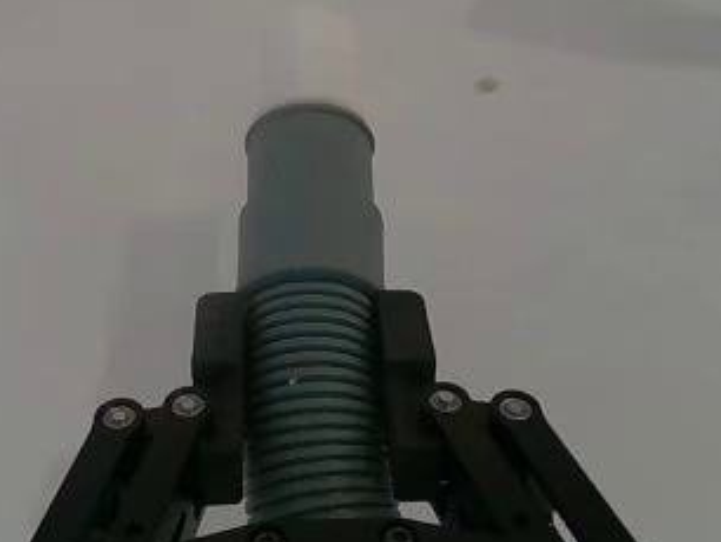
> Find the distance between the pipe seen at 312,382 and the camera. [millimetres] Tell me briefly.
149 mm.
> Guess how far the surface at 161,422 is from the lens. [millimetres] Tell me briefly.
About 140 mm.
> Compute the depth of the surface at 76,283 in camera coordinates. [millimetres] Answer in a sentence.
It's 215 mm away.
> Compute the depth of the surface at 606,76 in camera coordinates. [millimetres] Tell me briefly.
Maybe 267 mm.
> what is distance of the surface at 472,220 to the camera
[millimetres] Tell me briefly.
Roughly 232 mm.
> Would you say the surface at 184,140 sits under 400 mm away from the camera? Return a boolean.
True
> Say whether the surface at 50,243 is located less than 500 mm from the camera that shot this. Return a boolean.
True
